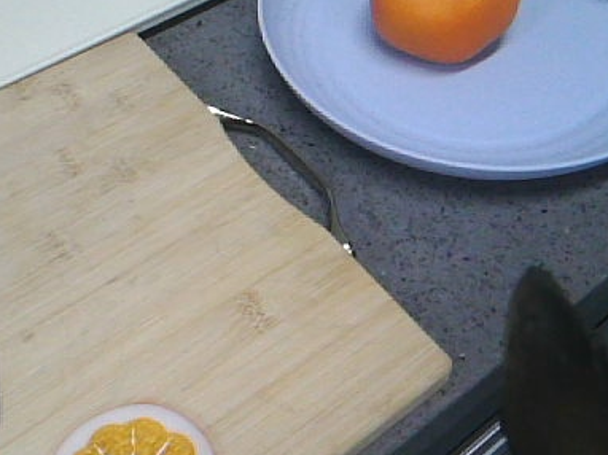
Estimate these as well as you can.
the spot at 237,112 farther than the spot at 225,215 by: 5.8cm.
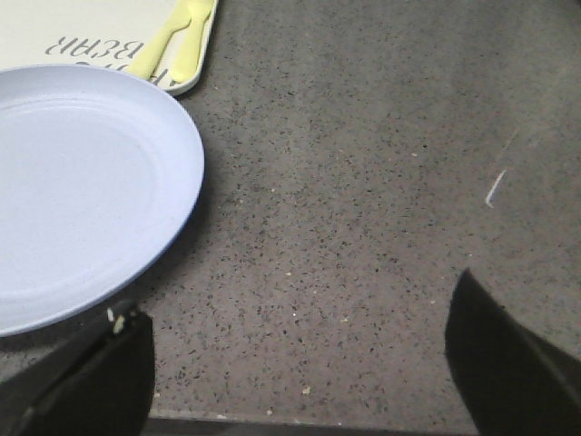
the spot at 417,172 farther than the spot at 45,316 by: 10.9cm.
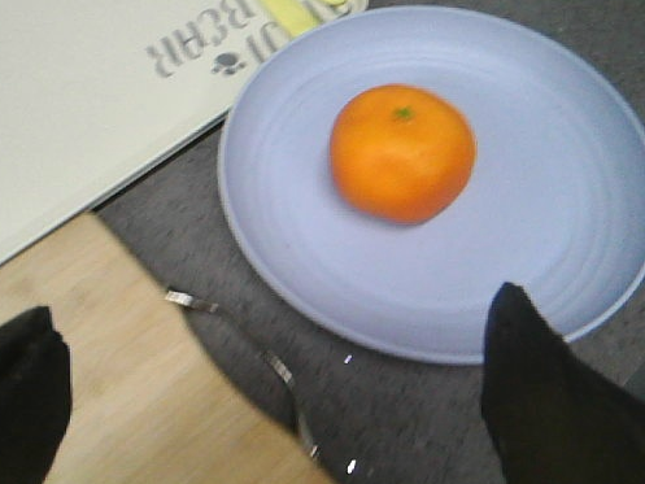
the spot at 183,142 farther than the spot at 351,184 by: 4.8cm.
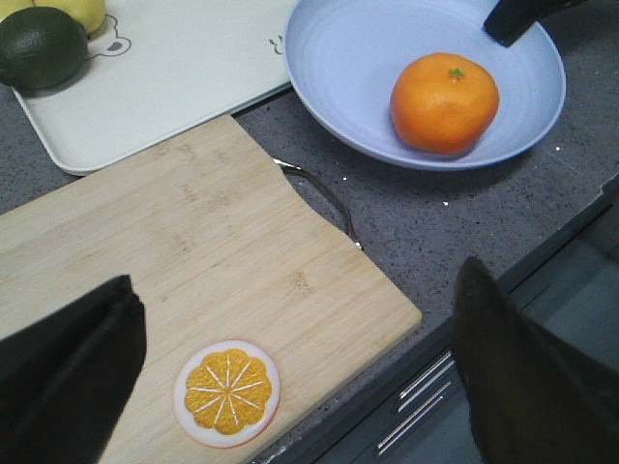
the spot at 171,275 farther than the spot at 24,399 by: 24.4cm.
